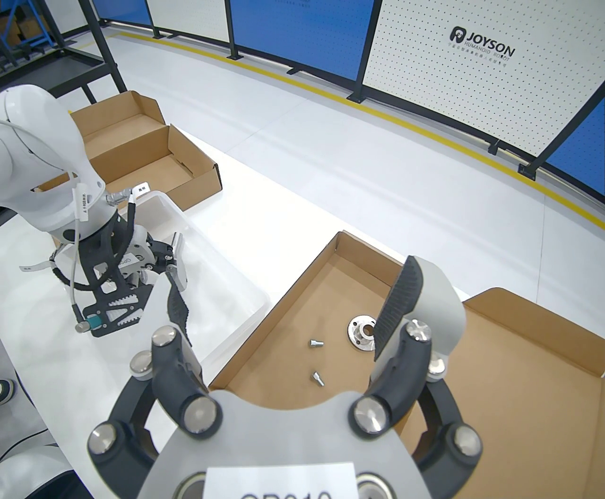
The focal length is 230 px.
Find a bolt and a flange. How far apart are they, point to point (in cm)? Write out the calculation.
Bolt: pixel (315, 344), depth ~ 34.0 cm
Flange: pixel (361, 330), depth ~ 34.7 cm
Gap across the image ~ 7.4 cm
Depth gap = 34.7 - 34.0 = 0.7 cm
Straight-line distance = sqrt(gap across the image**2 + depth gap**2) = sqrt(7.4**2 + 0.7**2) = 7.4 cm
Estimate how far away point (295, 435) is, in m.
0.052
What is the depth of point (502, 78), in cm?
111.2
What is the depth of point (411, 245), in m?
1.006
